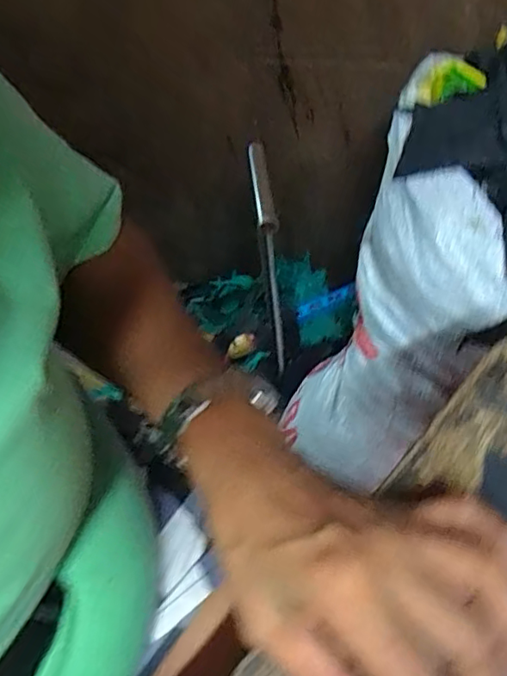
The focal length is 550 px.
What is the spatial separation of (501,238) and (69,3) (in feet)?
2.323

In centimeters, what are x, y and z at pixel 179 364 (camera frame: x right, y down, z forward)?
(-3.5, 1.5, 28.8)

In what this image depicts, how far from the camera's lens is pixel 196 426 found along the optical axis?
0.254 m

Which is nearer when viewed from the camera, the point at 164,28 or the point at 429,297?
the point at 429,297

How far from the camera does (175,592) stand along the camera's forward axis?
333 millimetres

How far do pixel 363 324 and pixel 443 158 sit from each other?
0.824ft

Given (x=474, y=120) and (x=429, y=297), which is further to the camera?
(x=429, y=297)

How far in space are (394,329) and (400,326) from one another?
0.018m

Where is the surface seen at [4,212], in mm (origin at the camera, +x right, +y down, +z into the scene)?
(-80, -41, 200)

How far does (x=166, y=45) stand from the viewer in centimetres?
82.2

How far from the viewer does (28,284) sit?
8.07 inches

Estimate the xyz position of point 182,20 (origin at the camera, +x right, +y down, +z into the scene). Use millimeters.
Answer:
(-84, -420, 784)

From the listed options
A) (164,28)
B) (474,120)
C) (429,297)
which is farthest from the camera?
(164,28)

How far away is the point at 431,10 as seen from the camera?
74.7 centimetres

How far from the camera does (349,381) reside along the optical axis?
29.56 inches

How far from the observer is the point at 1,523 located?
0.176 metres

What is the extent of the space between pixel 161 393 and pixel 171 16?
0.674 m

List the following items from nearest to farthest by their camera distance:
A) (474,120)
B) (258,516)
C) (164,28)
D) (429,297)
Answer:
(258,516)
(474,120)
(429,297)
(164,28)

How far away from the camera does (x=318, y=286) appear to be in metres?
1.044

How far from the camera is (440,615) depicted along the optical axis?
0.180 meters

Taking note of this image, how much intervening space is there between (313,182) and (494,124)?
0.627 m

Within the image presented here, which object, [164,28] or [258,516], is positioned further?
[164,28]

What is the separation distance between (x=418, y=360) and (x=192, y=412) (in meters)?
0.372
